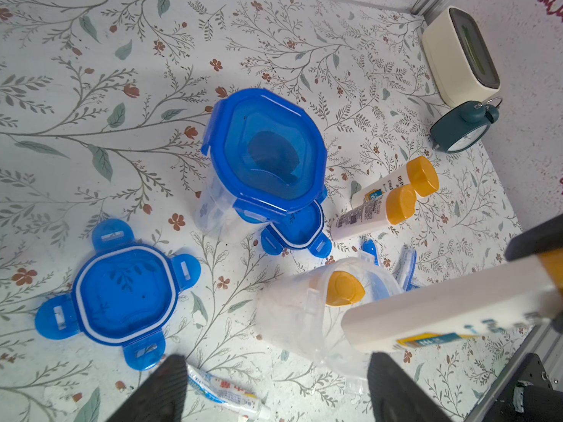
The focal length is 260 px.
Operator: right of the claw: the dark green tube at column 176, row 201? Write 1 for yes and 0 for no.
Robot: not in the image
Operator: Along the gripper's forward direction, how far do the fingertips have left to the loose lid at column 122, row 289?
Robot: 0.12 metres
